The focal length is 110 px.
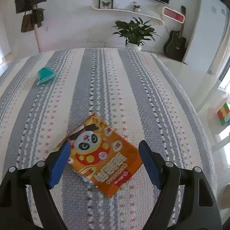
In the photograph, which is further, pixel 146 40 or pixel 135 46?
pixel 146 40

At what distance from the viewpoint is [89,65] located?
11.29 inches

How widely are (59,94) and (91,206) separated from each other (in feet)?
0.715

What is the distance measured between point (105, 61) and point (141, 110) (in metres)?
0.195

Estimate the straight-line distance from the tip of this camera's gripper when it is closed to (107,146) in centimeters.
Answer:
2.4

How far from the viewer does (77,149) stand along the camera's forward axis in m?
0.143

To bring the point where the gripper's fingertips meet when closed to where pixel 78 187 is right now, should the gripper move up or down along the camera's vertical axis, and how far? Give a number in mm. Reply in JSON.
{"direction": "down", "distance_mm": 64}

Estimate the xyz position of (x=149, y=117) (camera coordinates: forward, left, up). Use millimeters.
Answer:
(203, -67, -4)

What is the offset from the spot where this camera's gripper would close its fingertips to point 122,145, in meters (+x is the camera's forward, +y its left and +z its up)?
(0.025, -0.020, -0.007)

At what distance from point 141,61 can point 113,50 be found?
114mm

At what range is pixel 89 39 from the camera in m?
1.217

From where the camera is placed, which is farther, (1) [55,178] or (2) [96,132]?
(2) [96,132]

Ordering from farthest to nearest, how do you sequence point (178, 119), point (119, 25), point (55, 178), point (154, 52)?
1. point (154, 52)
2. point (119, 25)
3. point (178, 119)
4. point (55, 178)

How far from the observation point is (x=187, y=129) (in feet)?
0.653

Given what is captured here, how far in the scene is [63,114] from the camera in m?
0.184

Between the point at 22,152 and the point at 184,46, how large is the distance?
79.30 inches

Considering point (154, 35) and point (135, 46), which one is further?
point (154, 35)

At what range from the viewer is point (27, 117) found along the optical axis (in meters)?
0.165

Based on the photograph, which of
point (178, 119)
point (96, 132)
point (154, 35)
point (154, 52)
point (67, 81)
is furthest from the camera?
point (154, 52)

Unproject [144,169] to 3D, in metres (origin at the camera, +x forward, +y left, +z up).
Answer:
(0.149, -0.046, -0.083)

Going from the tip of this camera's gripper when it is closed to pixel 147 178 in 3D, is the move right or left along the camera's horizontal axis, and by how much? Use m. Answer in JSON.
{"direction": "right", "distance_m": 0.060}

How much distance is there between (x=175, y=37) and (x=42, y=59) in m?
1.729

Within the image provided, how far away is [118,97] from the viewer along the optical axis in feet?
0.734

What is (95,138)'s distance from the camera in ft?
0.516

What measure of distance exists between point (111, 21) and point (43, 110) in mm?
1477

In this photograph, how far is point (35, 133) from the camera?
15.2cm

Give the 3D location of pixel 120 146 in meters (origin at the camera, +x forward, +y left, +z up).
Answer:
(0.153, -0.009, -0.045)
